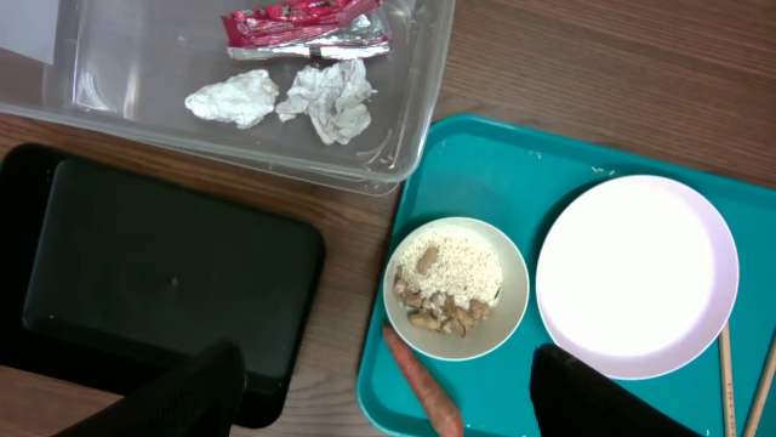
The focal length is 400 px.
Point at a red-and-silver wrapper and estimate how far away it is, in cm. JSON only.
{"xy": [330, 29], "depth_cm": 30.9}
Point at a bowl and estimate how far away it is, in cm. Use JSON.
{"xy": [449, 347], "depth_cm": 33.8}
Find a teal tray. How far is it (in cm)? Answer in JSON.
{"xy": [502, 174], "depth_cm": 36.1}
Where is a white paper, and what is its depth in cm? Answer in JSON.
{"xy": [36, 46], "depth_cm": 30.7}
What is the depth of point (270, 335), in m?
0.37
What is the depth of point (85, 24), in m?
0.34
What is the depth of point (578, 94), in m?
0.36
